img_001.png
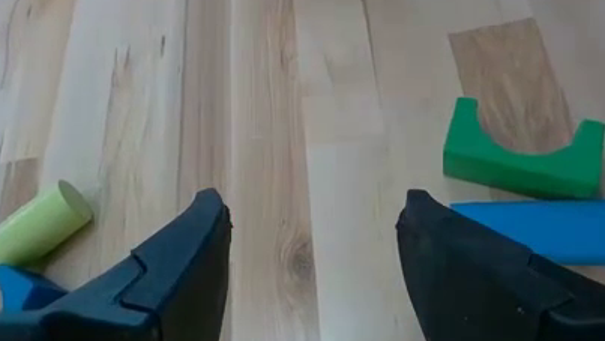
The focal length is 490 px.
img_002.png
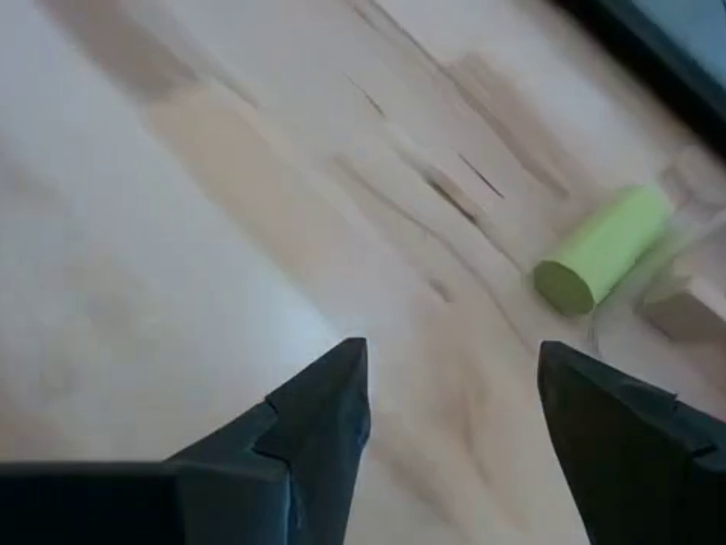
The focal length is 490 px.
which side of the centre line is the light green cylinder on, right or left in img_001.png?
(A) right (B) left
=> (B)
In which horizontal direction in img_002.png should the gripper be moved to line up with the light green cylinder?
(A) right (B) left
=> (A)
